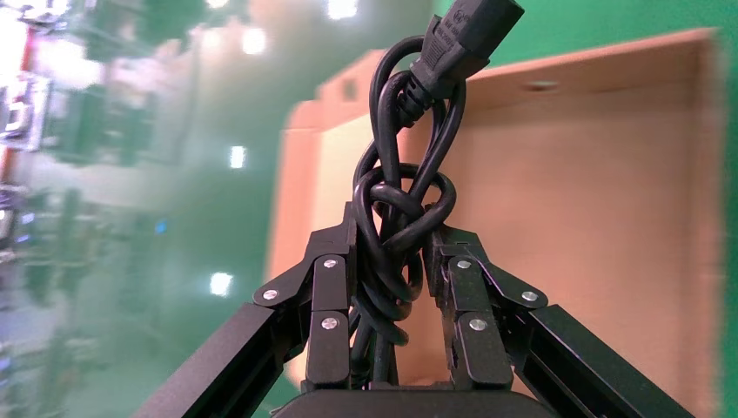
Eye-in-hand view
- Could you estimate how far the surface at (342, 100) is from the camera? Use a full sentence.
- Seen from the camera, the surface at (342, 100) lies at a depth of 40.1 centimetres.
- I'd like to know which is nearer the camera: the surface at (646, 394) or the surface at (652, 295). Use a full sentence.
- Of the surface at (646, 394) and the surface at (652, 295), the lower depth value goes to the surface at (646, 394).
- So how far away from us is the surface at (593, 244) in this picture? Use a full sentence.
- Seen from the camera, the surface at (593, 244) lies at a depth of 25.4 centimetres.
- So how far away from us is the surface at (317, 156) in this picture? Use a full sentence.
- In this image, the depth of the surface at (317, 156) is roughly 42.0 centimetres.
